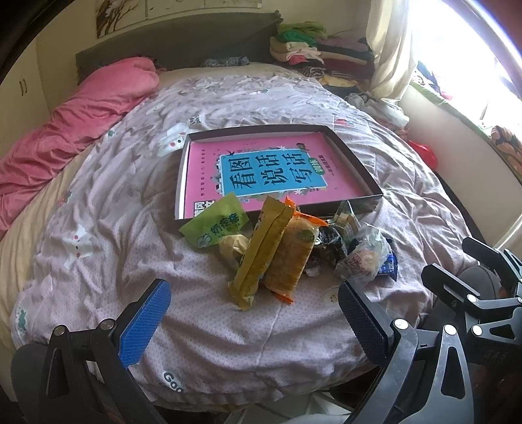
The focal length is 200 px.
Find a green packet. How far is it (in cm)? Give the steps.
Location: (216, 225)
Opposite edges: (188, 242), (242, 208)
Apparent span = sqrt((242 - 188)^2 + (242 - 208)^2) = 64 px
Actual span ≈ 7.7 cm
Depth = focal length * actual span / apparent span = 200 * 7.7 / 64 = 24.1 cm
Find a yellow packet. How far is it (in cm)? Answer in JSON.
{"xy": [258, 257], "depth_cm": 19.3}
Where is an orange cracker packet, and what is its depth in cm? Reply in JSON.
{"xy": [289, 257], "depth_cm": 19.3}
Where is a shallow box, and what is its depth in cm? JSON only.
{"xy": [326, 168], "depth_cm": 34.3}
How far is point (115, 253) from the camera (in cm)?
22.2
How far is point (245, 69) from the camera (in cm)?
115.7
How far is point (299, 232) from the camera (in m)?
0.19
